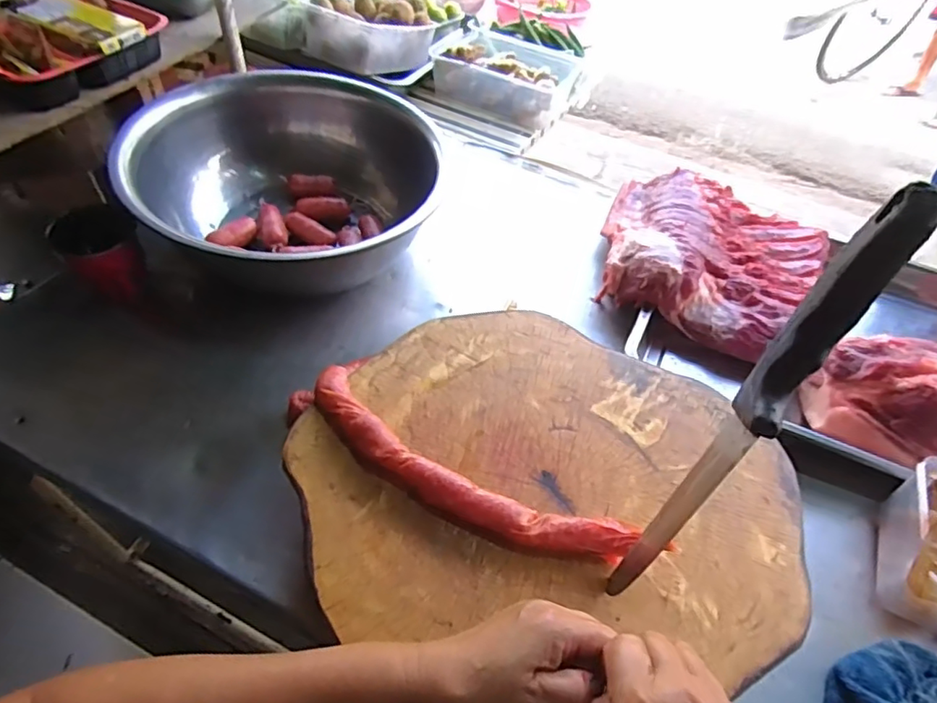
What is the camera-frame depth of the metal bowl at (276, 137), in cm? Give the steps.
Edge pixels: (105, 162), (441, 198)
Real span across the view ≈ 42.6 cm
Span in the image = √((441 − 105)² + (198 − 162)²) = 338 px
Focal length ≈ 560 px
Distance = focal length × real span / span in the image = 560 × 42.6 / 338 = 70.6 cm
